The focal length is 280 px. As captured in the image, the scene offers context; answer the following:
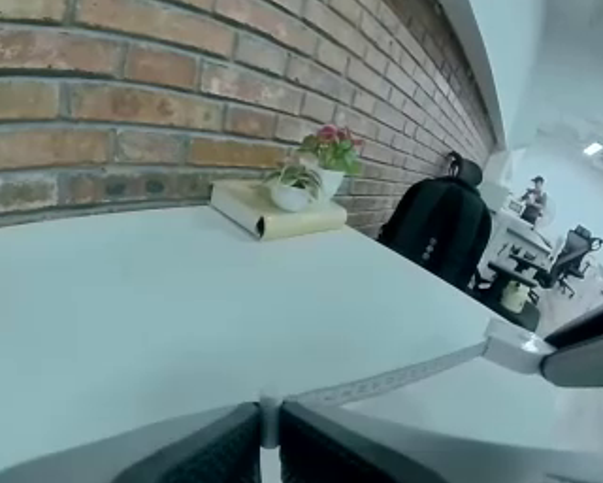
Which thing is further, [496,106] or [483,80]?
[496,106]

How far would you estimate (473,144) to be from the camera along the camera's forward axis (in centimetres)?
194.8

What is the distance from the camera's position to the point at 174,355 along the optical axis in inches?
7.80

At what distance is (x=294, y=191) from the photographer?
0.42 meters

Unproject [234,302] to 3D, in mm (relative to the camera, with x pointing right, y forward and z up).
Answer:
(-68, 280, -63)

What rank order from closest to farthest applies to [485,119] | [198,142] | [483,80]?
[198,142]
[483,80]
[485,119]

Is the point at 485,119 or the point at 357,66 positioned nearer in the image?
the point at 357,66

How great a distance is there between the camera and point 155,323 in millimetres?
219

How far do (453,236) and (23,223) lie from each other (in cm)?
101.2

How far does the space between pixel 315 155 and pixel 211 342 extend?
0.39 m

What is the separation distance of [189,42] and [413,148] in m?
0.97

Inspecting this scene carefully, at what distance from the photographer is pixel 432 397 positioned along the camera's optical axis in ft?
0.79

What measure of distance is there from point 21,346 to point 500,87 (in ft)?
6.48

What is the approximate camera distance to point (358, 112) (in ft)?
2.37

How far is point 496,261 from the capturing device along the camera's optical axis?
4.148 ft

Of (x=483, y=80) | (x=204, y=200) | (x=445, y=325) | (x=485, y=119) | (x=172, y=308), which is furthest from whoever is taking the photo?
(x=485, y=119)

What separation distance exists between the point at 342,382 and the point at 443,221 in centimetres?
79.8

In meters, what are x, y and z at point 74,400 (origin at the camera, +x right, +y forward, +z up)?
(-0.146, 0.133, -0.103)

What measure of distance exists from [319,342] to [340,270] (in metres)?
0.16

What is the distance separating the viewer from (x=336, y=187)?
1.806 ft

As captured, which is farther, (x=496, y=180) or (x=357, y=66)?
(x=496, y=180)

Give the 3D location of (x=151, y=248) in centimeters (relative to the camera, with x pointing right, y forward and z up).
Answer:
(-18.4, 32.0, -0.6)

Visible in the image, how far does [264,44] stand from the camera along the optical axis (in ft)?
1.43
